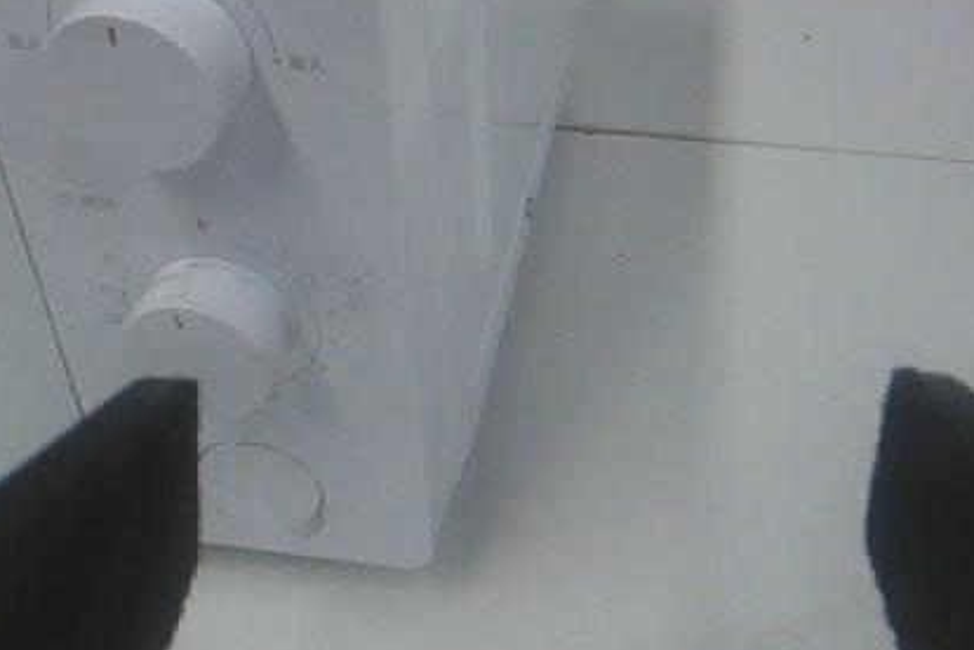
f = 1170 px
Horizontally speaking, does the round button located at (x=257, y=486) need to move left or right to be in the middle of the image? Answer: right
Are the fingers to the right of the knob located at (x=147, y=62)? True or false? Answer: true
Is 13 centimeters of forward travel too little to carry the fingertips to the point where they line up with the round button? True or false? Answer: true
The knob won't move. To reach it, does the round button go up or down in the image? Answer: up
Suppose the gripper extends 20 centimeters forward. Do the fingertips end up short of the point level with the knob? True or false? Answer: false
